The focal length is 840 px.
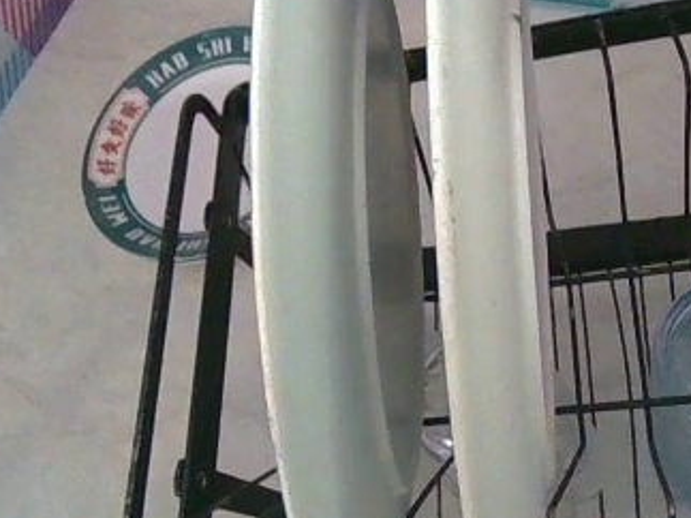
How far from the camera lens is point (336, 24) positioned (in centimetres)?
15.7

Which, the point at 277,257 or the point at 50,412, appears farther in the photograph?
the point at 50,412

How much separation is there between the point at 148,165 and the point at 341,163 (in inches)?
21.58

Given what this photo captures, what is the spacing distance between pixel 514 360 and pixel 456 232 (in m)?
0.029

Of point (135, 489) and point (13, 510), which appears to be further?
point (13, 510)

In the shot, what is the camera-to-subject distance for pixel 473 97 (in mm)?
131

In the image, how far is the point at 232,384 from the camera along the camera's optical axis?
569mm

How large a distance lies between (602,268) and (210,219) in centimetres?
25.1

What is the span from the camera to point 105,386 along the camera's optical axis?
60.4 centimetres

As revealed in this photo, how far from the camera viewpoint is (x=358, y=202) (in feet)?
0.516

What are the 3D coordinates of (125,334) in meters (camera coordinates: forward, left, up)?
(0.617, 0.155, -0.054)

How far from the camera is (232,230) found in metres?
0.317

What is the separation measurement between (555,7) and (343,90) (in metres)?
0.513

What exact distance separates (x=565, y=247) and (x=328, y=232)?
338 mm

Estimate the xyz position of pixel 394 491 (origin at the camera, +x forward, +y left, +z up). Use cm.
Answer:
(19.6, -1.2, -5.4)

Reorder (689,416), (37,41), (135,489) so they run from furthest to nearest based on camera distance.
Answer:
(37,41)
(689,416)
(135,489)

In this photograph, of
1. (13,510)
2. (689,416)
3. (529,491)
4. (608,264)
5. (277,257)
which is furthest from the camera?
(13,510)

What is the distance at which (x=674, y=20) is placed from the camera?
0.284m

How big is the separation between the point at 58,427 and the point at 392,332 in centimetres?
47.0

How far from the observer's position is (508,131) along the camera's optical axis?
141mm

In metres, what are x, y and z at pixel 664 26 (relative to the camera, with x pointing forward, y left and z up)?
(0.285, -0.112, 0.082)

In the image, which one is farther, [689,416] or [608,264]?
[608,264]

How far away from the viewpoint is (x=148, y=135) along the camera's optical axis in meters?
0.688
